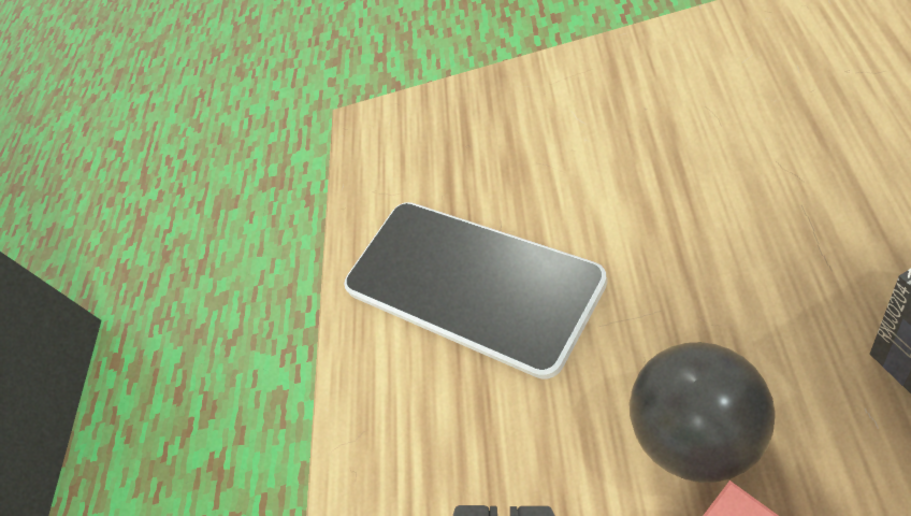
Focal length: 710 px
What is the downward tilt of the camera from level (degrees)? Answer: approximately 52°
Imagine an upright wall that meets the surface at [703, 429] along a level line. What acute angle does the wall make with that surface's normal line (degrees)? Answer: approximately 36°
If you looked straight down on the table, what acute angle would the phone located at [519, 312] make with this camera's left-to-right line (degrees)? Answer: approximately 32°
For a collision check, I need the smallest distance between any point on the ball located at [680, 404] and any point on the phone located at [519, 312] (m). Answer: approximately 0.046 metres
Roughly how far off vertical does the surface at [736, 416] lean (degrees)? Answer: approximately 53°
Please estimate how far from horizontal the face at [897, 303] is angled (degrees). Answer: approximately 90°
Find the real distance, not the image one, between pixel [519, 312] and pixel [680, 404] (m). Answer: approximately 0.115 metres
